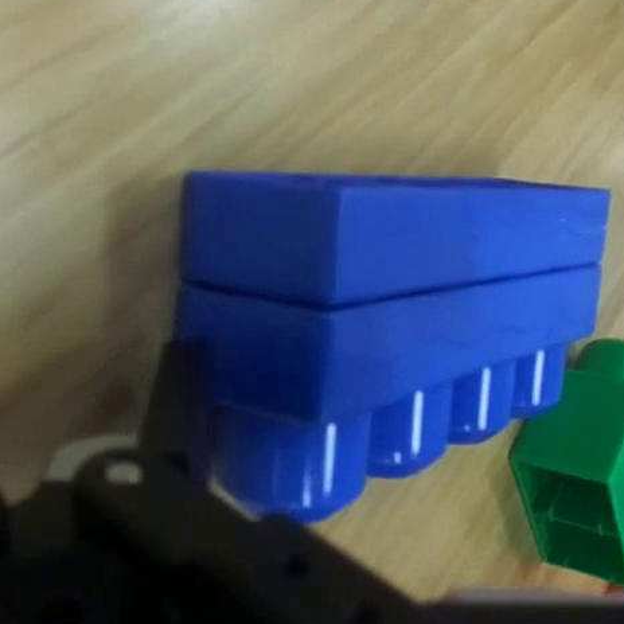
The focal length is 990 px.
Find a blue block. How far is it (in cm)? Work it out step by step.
Position in the image: (315, 241)
Edges: (393, 296), (396, 177)
Apparent span = √((396 - 393)² + (296 - 177)²) = 119 px
True span ≈ 2.1 cm
Distance = focal length · true span / apparent span = 990 · 2.1 / 119 = 17.5 cm
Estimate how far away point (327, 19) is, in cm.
20.0
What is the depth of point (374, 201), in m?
0.17
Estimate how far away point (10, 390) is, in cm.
14.6
